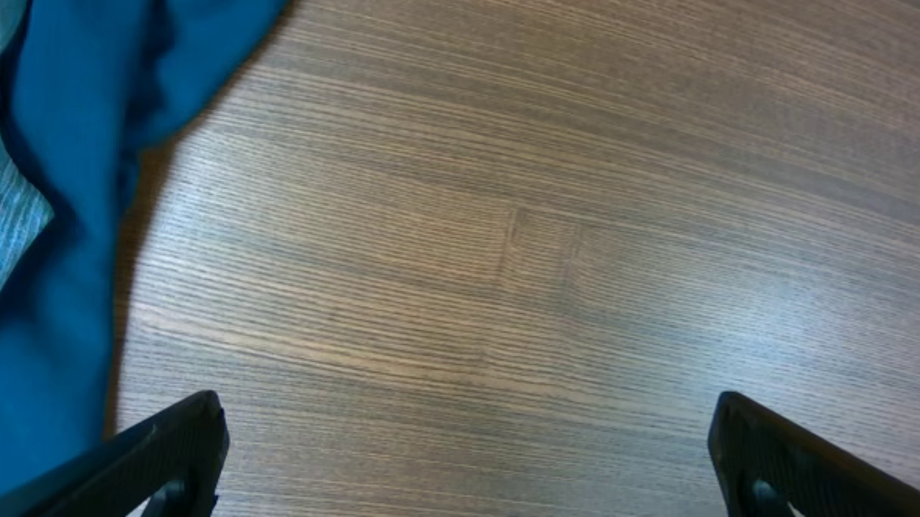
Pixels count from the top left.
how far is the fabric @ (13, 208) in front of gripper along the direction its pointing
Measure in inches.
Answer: Looks like 3.9 inches.
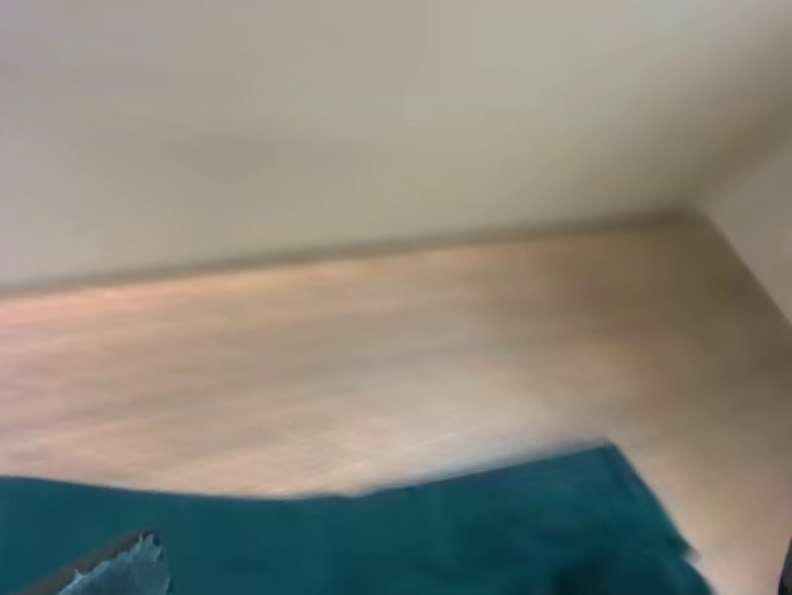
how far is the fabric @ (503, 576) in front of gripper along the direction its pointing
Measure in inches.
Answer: Looks like 9.6 inches.
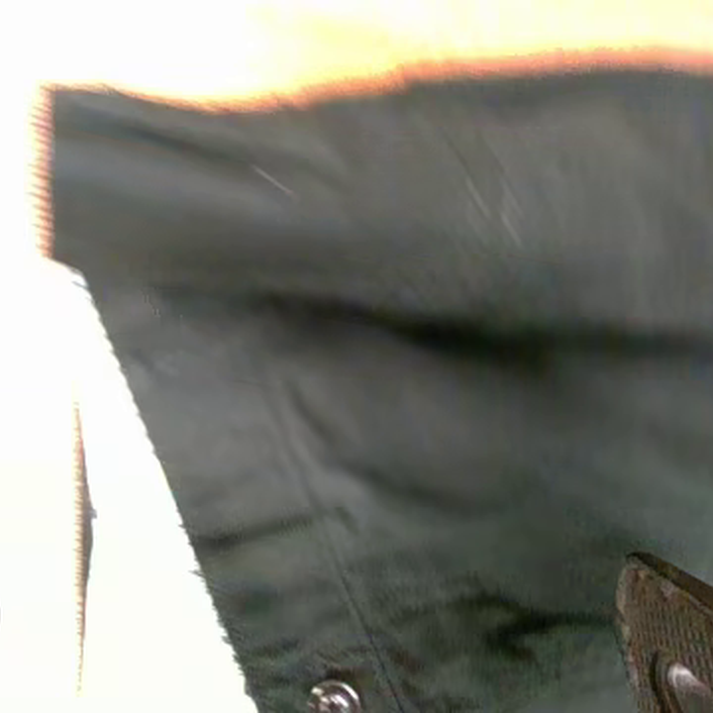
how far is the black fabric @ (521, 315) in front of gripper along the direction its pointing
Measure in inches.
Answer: Looks like 5.5 inches.
